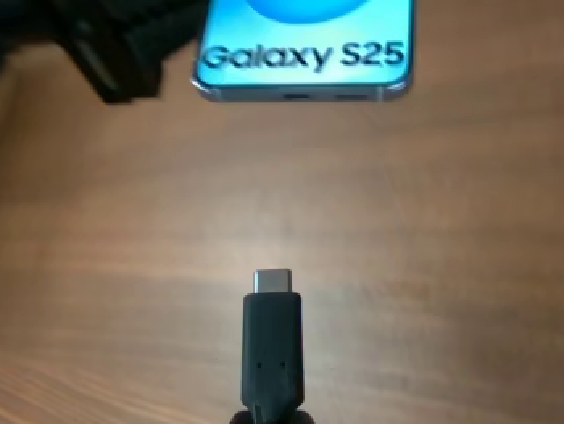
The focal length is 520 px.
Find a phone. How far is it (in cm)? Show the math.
Location: (308, 28)
Edges: (203, 28), (413, 28)
Size in the image = 413 - 203 = 210 px
Actual size ≈ 6.9 cm
Distance = focal length * actual size / size in the image = 520 * 6.9 / 210 = 17.1 cm
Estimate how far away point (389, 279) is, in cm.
44.5
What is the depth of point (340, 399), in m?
0.43
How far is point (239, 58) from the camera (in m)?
0.17
